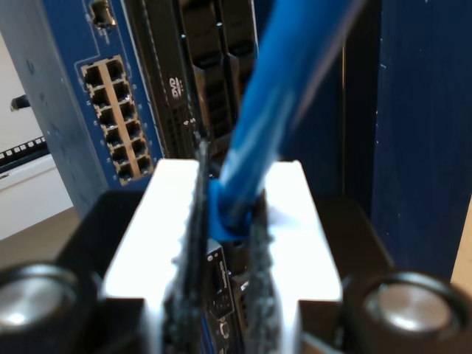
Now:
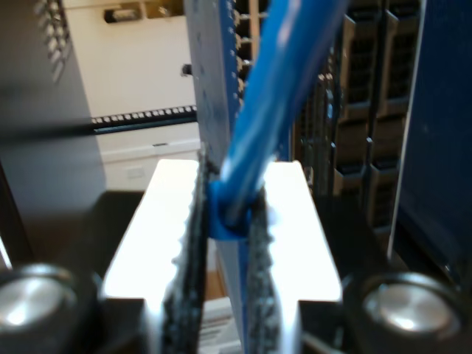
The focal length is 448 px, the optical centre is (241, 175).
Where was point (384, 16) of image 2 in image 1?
[224, 59]
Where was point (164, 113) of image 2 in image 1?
[5, 157]
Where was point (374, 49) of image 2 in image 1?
[223, 88]
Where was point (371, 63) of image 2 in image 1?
[223, 100]
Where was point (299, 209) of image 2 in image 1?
on the gripper
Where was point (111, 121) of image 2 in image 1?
out of view
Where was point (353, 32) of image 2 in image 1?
[204, 80]
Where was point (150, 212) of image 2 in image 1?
on the gripper
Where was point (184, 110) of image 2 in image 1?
[27, 148]
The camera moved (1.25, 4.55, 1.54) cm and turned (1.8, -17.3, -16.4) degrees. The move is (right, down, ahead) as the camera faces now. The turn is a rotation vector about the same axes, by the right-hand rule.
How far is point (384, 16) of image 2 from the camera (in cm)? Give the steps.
Match in image 1: (224, 59)
Lens distortion: small
Without the rotation = (224, 59) rotated by (-1.8, 17.3, 16.4) degrees = (393, 89)
Parallax in y = 89 - 16 = 73 px
Pixels from centre = 89 - 175 = -86 px
Depth = (focal length * move down - pixels from centre * move ahead) / parallax = (448 * 4.55 - (-86) * 1.54) / 73 = (2038.4 - (-132.44)) / 73 = 2170.84 / 73 = 29.7 cm
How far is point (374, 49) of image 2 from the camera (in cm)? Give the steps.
Match in image 1: (223, 88)
Lens distortion: small
Without the rotation = (223, 88) rotated by (-1.8, 17.3, 16.4) degrees = (384, 117)
Parallax in y = 117 - 49 = 68 px
Pixels from centre = 117 - 175 = -58 px
Depth = (focal length * move down - pixels from centre * move ahead) / parallax = (448 * 4.55 - (-58) * 1.54) / 68 = (2038.4 - (-89.32)) / 68 = 2127.72 / 68 = 31.3 cm
